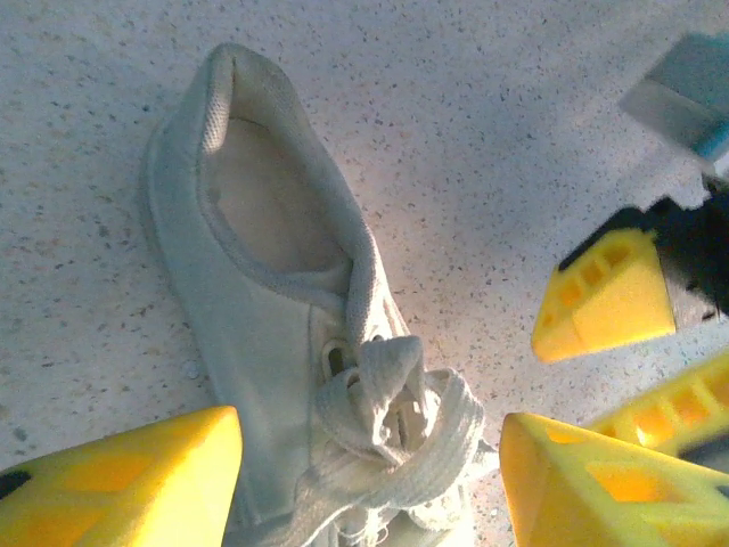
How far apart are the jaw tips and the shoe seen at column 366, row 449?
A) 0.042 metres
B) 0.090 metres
A
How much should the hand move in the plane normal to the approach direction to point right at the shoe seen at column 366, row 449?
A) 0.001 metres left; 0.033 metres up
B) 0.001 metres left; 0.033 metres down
B
